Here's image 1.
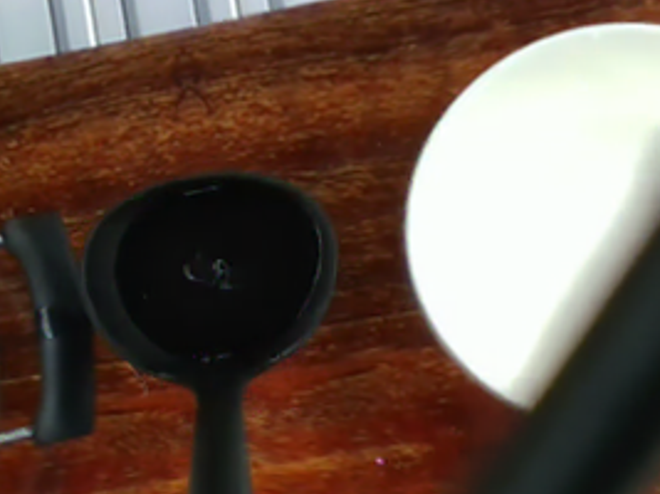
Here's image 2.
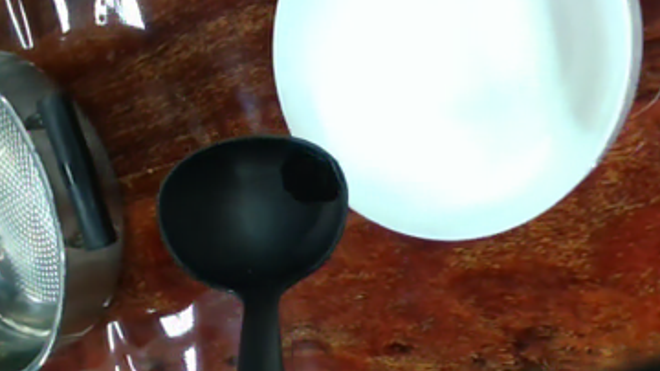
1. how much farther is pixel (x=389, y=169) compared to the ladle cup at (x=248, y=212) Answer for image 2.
Around 147 mm, I think.
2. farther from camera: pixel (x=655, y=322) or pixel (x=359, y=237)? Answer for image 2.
That would be pixel (x=359, y=237).
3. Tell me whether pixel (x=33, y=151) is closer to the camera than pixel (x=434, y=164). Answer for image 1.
No.
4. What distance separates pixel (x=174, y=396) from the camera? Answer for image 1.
584 mm.
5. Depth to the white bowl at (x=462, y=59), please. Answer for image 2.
The white bowl at (x=462, y=59) sits about 482 mm away.
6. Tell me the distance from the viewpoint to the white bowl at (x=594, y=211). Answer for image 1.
The white bowl at (x=594, y=211) sits about 581 mm away.
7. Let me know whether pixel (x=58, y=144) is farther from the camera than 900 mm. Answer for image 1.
No.
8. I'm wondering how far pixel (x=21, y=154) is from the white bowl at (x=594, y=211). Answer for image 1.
The distance is about 307 mm.
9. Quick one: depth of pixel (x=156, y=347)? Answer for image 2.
It's roughly 676 mm from the lens.
